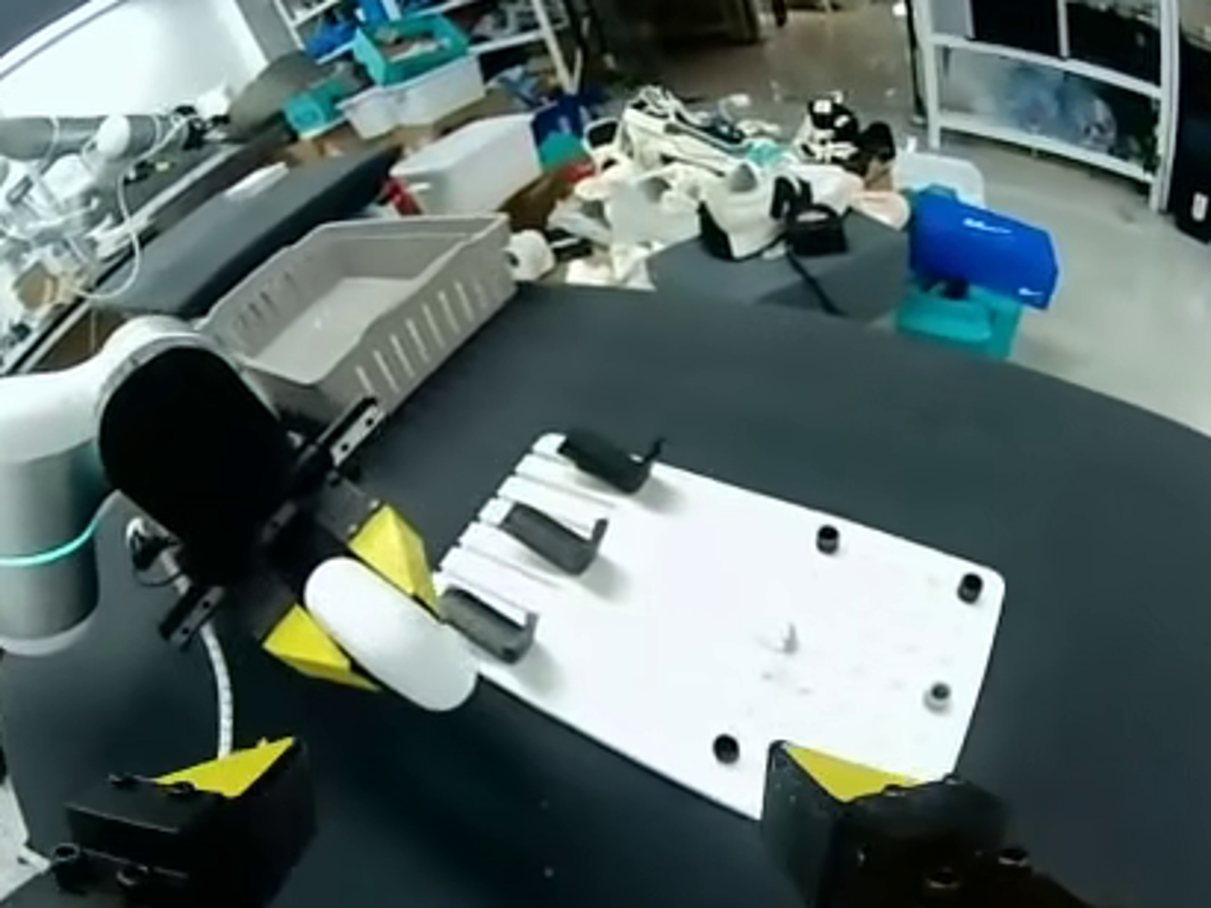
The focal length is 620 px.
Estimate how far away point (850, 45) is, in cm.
321.8
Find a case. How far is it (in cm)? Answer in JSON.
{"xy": [396, 638], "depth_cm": 16.1}
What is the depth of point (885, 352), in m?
0.38
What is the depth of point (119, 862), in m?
0.06
